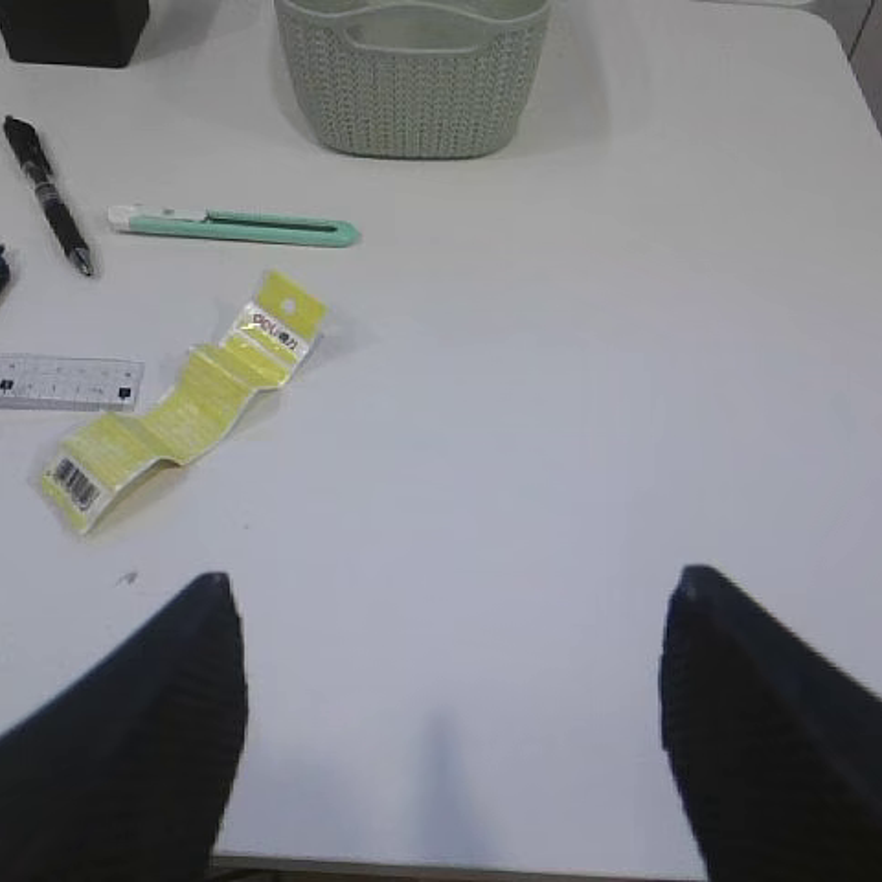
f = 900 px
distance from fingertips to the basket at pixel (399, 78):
40.9 centimetres
